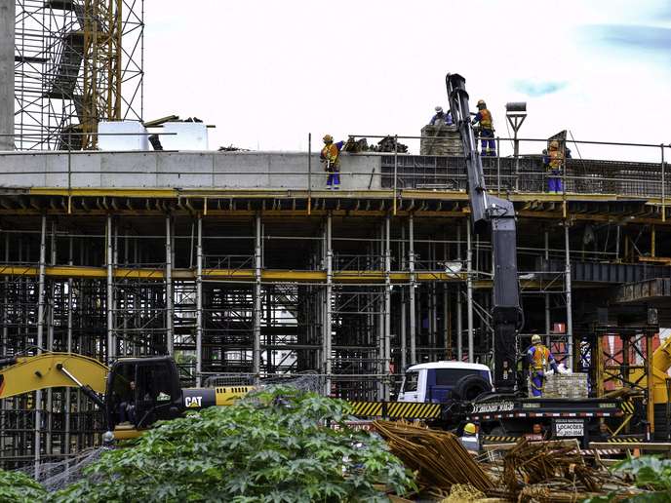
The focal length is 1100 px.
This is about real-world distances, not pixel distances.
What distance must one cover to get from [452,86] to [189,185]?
8357mm

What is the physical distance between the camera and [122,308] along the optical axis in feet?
112

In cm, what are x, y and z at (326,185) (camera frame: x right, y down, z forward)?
(-28, -197, 3291)

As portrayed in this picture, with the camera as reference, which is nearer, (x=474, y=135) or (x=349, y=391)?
(x=474, y=135)

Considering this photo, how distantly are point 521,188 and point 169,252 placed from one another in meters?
11.1

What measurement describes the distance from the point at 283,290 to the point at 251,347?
28.6 ft

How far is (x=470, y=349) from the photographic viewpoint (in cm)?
3160

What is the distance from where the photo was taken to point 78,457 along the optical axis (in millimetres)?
17338

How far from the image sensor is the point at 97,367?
76.0 ft

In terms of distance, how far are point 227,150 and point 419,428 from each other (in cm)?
2139

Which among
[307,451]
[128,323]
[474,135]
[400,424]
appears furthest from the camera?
[128,323]

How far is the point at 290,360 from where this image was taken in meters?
61.0

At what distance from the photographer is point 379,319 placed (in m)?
33.3

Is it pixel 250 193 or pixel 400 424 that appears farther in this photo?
pixel 250 193

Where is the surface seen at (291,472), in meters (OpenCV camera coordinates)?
(-0.40, 2.00, 9.98)

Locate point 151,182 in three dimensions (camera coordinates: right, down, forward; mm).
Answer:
(-5519, -2064, 33002)

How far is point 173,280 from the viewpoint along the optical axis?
33037 mm

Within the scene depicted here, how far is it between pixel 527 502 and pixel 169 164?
23371 millimetres

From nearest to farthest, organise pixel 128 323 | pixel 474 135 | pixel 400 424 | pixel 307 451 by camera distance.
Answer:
pixel 307 451 < pixel 400 424 < pixel 474 135 < pixel 128 323

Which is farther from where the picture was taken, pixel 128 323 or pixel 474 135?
pixel 128 323

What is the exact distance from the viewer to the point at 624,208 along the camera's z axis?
109ft

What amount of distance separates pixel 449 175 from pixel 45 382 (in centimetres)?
1541

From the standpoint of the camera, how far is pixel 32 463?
31.8 m
